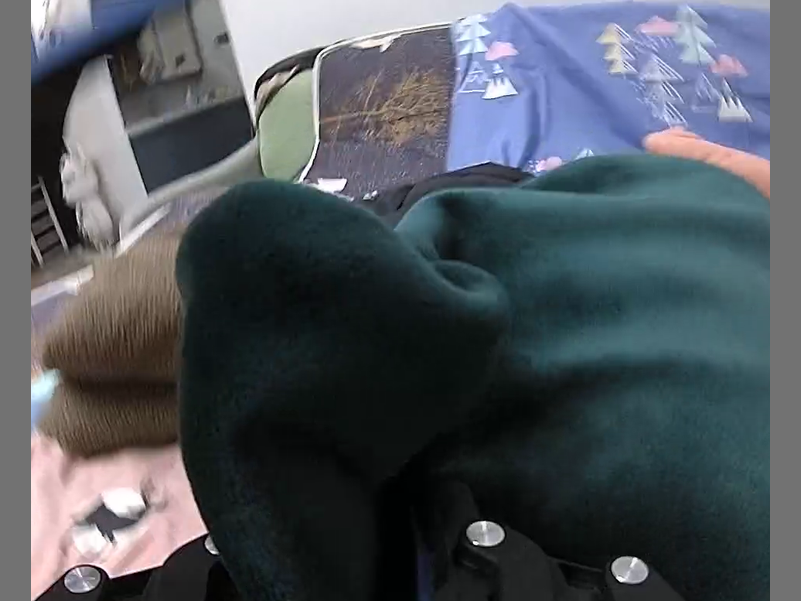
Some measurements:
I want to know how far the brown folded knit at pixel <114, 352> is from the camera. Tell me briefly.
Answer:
Approximately 13.3 inches.
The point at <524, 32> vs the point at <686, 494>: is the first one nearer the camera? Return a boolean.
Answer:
false
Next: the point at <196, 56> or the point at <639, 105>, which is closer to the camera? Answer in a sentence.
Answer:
I'd say the point at <639, 105>.
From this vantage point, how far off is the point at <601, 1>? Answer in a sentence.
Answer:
The camera is 36.3 inches from the point at <601, 1>.
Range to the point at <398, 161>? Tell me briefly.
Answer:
Somewhere near 47.8 inches.
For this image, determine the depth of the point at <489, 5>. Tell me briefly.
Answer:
About 45.3 inches.
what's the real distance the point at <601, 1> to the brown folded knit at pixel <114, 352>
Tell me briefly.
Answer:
Roughly 47.9 inches.
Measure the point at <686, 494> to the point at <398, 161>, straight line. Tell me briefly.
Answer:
46.9 inches
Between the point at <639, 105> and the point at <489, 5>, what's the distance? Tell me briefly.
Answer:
Roughly 21.2 inches in a straight line.
